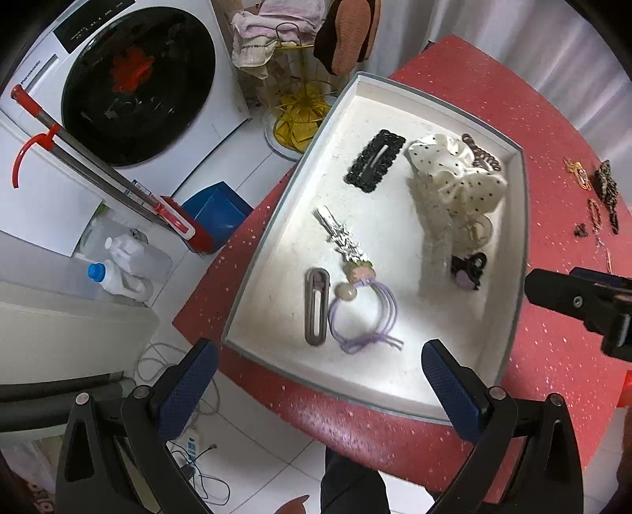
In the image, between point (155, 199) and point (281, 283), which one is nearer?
point (281, 283)

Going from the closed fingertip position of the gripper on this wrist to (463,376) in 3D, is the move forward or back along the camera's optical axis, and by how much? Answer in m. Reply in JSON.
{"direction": "back", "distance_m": 0.057}

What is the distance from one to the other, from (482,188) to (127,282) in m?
0.923

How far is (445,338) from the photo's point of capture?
17.9cm

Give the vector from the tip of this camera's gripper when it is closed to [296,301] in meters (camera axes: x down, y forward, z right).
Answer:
(-0.011, 0.057, -0.017)

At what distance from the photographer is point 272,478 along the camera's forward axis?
2.098 feet

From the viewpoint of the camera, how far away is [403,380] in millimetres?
174

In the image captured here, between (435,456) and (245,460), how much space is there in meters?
0.795

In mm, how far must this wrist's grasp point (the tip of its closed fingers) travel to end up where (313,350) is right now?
56

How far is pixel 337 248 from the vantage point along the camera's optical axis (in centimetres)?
19.3

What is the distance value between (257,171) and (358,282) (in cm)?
81.0

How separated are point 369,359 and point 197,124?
88.5 cm

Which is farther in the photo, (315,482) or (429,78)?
(315,482)

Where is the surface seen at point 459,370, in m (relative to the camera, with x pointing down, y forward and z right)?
(0.038, 0.078, 0.054)

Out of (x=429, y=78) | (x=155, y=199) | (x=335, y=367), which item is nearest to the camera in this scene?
(x=335, y=367)

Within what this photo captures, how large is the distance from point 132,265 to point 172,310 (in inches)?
9.35

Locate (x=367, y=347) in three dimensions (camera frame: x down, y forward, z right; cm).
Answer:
(5.8, 17.9, 3.7)

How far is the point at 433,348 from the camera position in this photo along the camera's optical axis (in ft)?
0.314

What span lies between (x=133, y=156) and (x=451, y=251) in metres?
0.828

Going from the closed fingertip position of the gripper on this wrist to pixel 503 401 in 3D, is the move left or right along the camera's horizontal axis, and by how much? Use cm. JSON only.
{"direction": "right", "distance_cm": 6.3}

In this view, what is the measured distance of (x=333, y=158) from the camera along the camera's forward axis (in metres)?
0.212

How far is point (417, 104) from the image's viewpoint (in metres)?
0.211

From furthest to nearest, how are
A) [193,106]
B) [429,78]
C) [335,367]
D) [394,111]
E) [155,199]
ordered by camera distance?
[193,106] → [155,199] → [429,78] → [394,111] → [335,367]

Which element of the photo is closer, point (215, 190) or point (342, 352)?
point (342, 352)

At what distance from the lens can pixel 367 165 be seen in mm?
201

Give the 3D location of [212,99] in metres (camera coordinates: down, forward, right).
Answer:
(-0.588, 0.630, -0.365)

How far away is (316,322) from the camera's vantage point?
18.3 centimetres
